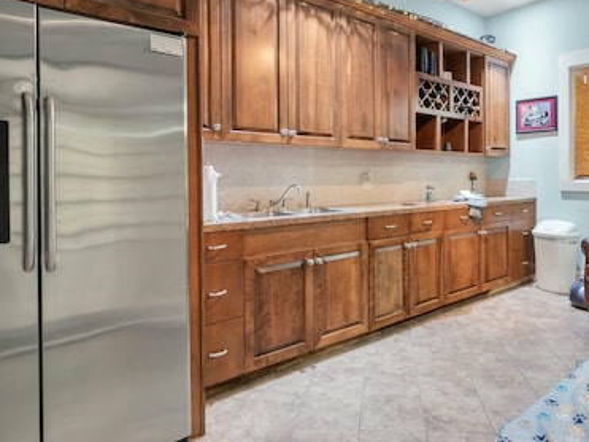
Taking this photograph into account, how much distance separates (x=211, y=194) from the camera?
2.54 meters

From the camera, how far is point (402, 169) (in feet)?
13.1

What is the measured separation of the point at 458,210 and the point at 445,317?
90 centimetres

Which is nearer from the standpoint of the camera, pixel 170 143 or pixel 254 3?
pixel 170 143

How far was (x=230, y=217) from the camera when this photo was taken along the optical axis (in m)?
2.58

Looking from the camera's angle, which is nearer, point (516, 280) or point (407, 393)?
point (407, 393)

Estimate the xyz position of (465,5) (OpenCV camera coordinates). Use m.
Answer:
(1.94, -2.43, 4.31)

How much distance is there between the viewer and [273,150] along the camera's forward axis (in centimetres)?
317

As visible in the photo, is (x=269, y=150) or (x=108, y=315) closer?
(x=108, y=315)

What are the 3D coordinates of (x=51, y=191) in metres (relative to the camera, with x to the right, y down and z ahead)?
(-0.84, -0.11, 1.62)

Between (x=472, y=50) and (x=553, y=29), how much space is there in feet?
3.18

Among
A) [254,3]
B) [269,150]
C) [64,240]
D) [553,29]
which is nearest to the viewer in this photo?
[64,240]

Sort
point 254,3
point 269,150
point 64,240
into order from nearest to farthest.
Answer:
point 64,240 → point 254,3 → point 269,150

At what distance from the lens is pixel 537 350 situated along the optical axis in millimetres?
2704

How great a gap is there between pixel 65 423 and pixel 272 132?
5.91 feet

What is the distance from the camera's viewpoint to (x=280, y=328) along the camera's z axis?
102 inches

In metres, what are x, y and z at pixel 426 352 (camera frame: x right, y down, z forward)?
(0.90, 0.87, 2.81)

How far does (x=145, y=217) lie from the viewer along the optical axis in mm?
1813

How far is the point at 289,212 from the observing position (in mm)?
3160

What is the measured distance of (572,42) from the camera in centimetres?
380

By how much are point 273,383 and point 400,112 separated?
2310 mm

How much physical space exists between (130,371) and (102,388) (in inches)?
4.2

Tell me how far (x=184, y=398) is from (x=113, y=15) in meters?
1.62
